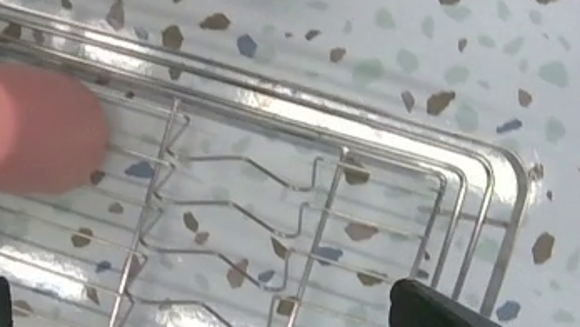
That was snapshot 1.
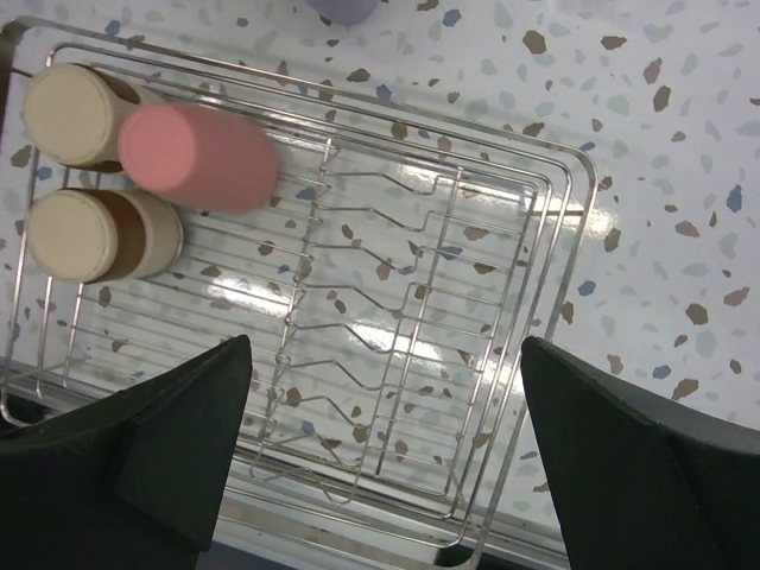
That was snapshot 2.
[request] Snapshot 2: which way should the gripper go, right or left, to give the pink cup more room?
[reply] right
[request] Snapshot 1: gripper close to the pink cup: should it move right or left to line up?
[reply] left
